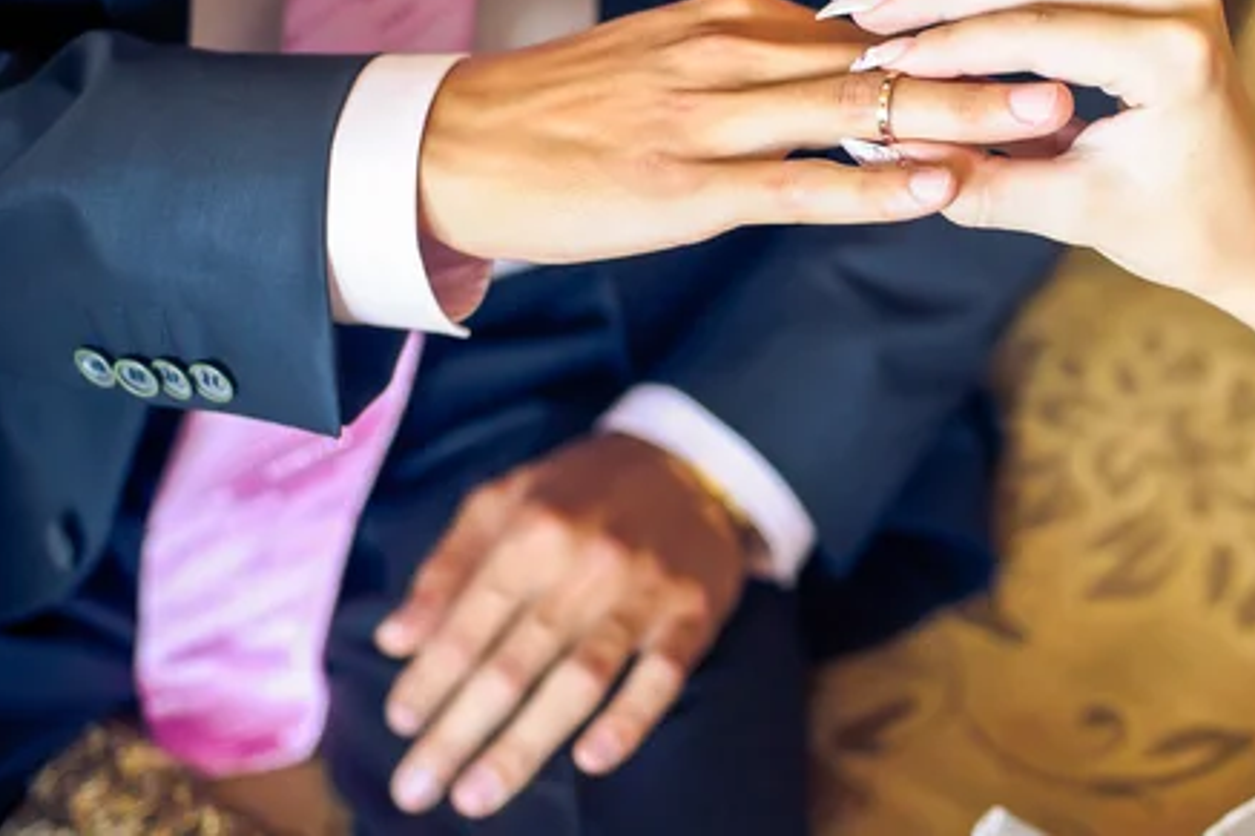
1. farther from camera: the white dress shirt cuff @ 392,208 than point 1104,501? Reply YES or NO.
NO.
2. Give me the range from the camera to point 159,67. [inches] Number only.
31.4
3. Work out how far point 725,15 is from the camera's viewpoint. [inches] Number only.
30.5
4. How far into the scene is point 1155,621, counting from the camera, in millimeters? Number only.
991
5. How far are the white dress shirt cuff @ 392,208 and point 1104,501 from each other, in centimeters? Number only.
35.7
